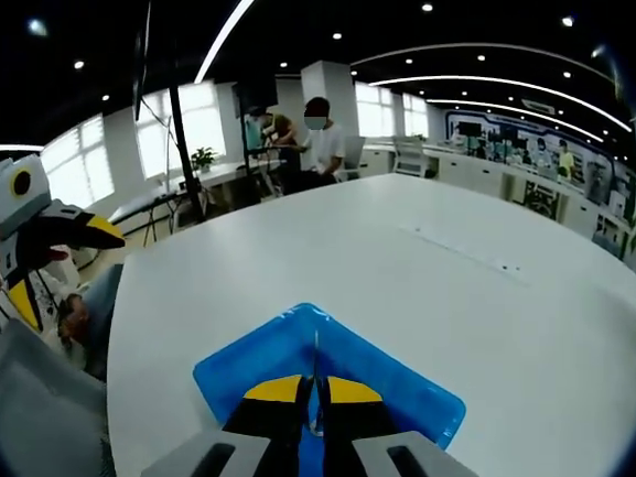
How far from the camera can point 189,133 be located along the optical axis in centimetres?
343.8

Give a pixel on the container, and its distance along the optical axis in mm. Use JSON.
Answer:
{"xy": [230, 379], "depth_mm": 161}

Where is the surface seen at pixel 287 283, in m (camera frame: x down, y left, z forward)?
(0.065, 0.045, 0.330)

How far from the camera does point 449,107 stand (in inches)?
217.38

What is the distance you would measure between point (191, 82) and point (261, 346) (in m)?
4.774

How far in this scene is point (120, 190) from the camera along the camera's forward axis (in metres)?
2.962

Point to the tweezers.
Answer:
(315, 368)

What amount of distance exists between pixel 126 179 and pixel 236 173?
9.433 ft

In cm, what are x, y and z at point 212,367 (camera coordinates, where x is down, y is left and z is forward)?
(10.0, 8.4, 14.9)

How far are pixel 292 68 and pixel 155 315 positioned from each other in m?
4.953

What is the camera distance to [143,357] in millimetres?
200

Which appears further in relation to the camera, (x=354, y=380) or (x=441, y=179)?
(x=441, y=179)

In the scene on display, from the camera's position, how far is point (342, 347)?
0.177 meters

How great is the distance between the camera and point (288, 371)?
190 mm

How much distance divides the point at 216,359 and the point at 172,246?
0.465m

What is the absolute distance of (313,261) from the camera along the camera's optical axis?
38.1 centimetres

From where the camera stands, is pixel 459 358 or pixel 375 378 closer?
pixel 375 378

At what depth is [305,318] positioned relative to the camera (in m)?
0.202

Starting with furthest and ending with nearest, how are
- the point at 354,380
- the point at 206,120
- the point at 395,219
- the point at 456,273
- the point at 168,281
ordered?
the point at 206,120 → the point at 395,219 → the point at 168,281 → the point at 456,273 → the point at 354,380
